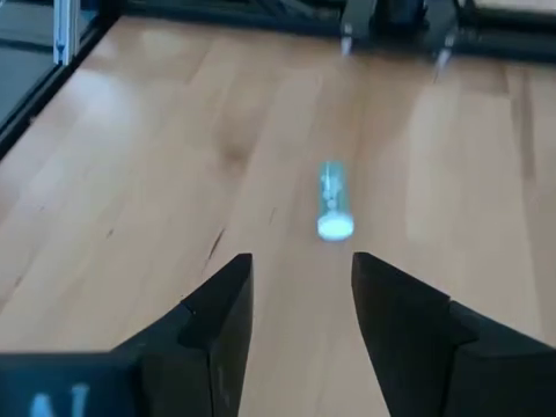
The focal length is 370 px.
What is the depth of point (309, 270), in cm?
28.0
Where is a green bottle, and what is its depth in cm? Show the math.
Position in the image: (333, 203)
Edges: (319, 200), (348, 200)
Span in pixels = 348 - 319 = 29 px
Physical span: about 2.3 cm
Distance from the camera = focal length * physical span / span in pixels = 370 * 2.3 / 29 = 29.3 cm
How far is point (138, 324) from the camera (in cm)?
26.2
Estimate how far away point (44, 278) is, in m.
0.283
